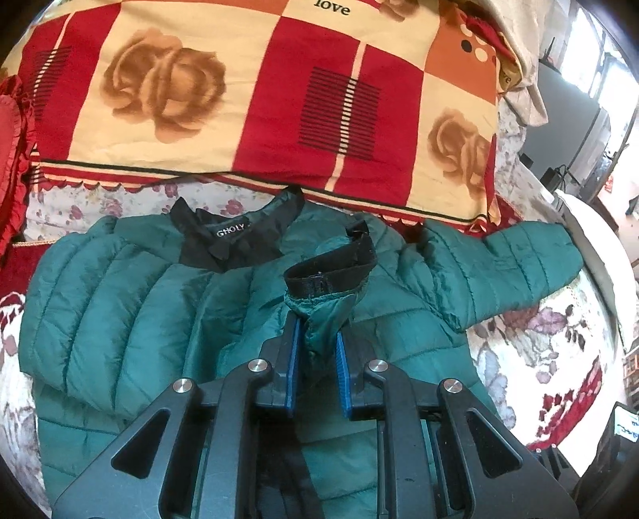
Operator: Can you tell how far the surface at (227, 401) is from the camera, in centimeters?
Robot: 6.2 centimeters
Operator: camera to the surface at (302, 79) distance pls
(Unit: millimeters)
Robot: 276 millimeters
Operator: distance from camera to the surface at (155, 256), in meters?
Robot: 0.191 meters
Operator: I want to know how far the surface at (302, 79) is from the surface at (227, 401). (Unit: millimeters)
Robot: 366 millimeters
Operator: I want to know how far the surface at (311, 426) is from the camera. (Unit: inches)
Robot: 5.7 inches
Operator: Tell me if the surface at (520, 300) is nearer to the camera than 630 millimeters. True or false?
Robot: true
